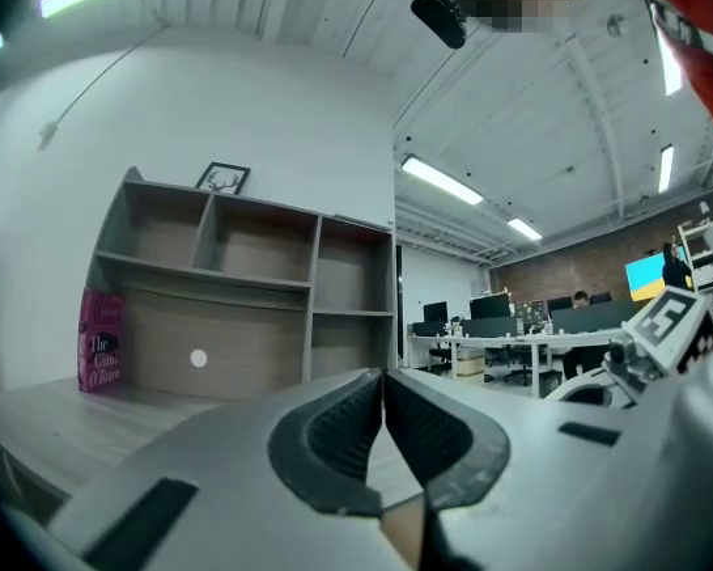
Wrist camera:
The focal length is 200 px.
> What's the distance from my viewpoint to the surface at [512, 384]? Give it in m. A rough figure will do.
It's roughly 2.28 m from the lens.
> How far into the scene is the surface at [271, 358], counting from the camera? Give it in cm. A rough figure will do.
It's roughly 56 cm from the lens.
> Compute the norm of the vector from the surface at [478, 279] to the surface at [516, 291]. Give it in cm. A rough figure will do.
Looks like 104 cm.
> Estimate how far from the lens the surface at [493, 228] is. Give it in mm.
The camera is 3361 mm from the surface at [493, 228].
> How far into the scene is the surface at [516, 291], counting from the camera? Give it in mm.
Roughly 4054 mm.
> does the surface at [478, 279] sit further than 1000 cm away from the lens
Nope.
